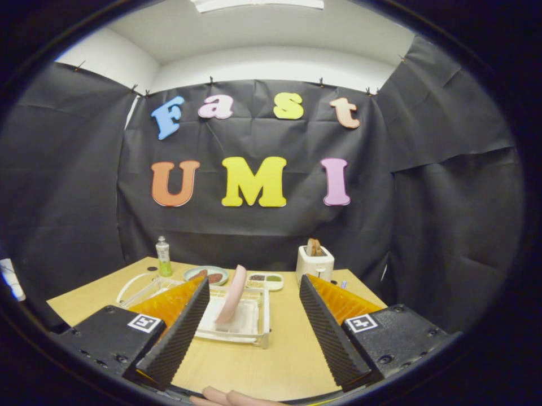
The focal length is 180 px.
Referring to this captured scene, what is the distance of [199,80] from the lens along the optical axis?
0.978 meters

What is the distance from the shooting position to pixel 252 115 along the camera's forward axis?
976 mm

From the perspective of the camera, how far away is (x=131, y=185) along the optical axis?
862 mm

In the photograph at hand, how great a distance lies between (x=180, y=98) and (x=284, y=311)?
4.798ft

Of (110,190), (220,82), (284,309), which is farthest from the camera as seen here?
(220,82)

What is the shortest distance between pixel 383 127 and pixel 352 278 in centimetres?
110.2

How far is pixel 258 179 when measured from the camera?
3.175ft

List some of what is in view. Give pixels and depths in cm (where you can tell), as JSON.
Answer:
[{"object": "white dish rack", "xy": [261, 327]}, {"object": "white wire basket", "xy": [139, 286]}, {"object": "divided sauce dish", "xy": [266, 279], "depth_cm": 69.6}, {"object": "pink plate", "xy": [232, 294]}, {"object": "wooden table", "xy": [280, 355]}, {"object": "green bottle", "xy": [164, 256], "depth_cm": 66.7}]

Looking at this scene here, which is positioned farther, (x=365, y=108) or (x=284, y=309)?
(x=365, y=108)

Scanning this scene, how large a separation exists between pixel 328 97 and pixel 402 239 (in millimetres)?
1149

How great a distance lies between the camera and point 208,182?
94.3cm

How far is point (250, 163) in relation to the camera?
969mm

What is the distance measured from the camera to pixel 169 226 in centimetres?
91.2

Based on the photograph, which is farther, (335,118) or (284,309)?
(335,118)

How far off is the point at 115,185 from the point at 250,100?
1.060 metres

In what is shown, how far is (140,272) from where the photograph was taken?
24.79 inches

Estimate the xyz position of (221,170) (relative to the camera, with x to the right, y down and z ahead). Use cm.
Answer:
(-26.7, -20.9, 95.5)

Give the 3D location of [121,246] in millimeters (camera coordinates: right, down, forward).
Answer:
(-934, 308, 823)
